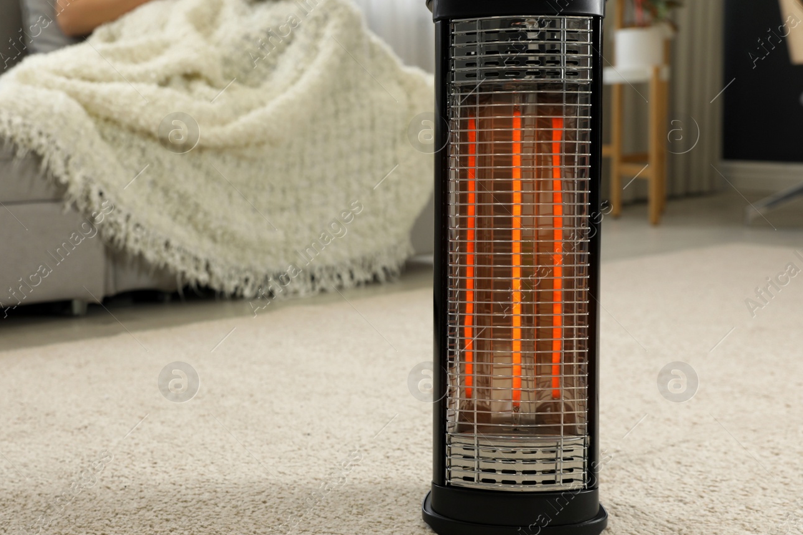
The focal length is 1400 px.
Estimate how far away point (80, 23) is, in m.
3.28
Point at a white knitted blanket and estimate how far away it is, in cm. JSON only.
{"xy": [230, 139], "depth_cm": 284.0}
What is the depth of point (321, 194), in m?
3.04
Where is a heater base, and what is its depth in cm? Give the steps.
Position in the image: (513, 530)
Opposite edges: (426, 523), (601, 530)
Size in pixels = sqrt((601 - 426)^2 + (530 - 523)^2) = 175 px
Physical size: about 19.0 cm
Depth = focal length * physical size / size in pixels = 1400 * 19.0 / 175 = 152.0 cm
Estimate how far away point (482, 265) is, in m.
1.47
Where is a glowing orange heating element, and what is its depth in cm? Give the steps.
Position in the image: (518, 259)
Opposite edges: (515, 409), (518, 110)
Size in pixels = sqrt((518 - 515)^2 + (409 - 110)^2) = 299 px
Physical size: about 31.4 cm
Depth = focal length * physical size / size in pixels = 1400 * 31.4 / 299 = 147.0 cm
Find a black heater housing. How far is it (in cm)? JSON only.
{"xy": [518, 255], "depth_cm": 146.5}
